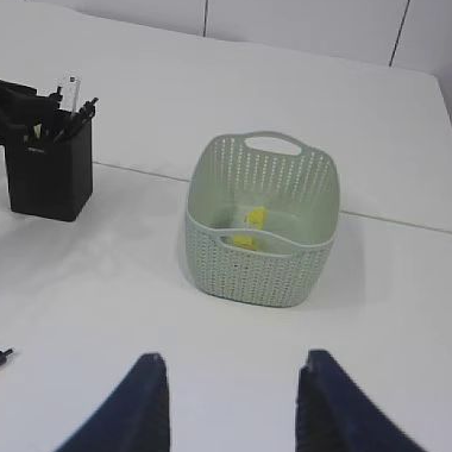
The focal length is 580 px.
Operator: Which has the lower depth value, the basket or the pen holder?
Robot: the basket
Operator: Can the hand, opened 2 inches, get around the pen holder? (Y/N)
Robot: N
